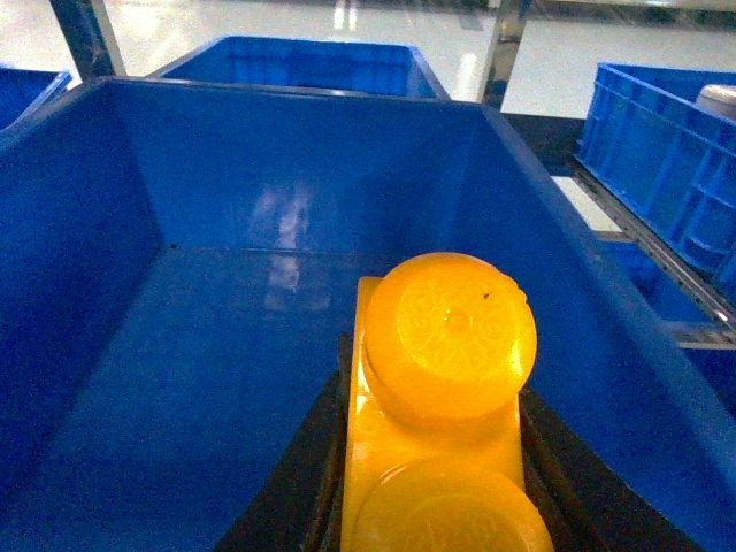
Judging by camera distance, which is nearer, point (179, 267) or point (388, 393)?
point (388, 393)

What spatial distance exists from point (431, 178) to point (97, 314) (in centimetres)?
31.8

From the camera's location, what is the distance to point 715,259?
1.768 ft

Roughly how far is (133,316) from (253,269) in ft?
0.39

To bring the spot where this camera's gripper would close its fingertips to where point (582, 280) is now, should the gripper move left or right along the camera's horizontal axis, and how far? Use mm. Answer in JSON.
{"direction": "right", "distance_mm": 94}

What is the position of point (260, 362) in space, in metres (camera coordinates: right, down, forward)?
(-0.095, 0.064, 0.386)

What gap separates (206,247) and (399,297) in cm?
46.2

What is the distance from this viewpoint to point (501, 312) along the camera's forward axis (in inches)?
2.84

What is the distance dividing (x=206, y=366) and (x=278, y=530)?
1.125 ft

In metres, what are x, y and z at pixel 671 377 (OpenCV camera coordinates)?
(0.111, 0.034, 0.171)

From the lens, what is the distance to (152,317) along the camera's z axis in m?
0.41

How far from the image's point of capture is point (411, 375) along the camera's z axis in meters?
0.07

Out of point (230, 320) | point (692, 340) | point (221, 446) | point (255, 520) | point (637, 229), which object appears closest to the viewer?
point (255, 520)

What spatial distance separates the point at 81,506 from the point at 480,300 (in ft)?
1.05

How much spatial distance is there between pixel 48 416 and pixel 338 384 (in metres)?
0.32

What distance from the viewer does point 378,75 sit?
807mm

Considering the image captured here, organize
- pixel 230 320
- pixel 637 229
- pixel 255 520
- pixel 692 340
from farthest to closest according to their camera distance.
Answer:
pixel 637 229, pixel 692 340, pixel 230 320, pixel 255 520

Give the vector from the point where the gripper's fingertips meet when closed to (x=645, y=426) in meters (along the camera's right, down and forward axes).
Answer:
(0.095, 0.031, 0.075)

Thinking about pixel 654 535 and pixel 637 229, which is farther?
pixel 637 229

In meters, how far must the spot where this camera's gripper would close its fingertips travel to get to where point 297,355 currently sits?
0.30

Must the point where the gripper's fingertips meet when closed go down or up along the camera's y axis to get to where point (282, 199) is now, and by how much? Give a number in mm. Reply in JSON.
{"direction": "up", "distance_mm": 110}

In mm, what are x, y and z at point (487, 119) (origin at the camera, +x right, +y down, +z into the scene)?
(98, -145, 400)

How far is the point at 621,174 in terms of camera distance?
0.73 meters

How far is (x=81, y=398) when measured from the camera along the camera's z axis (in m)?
0.34

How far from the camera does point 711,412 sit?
160 mm

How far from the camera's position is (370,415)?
0.247 feet

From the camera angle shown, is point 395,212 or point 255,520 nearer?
point 255,520
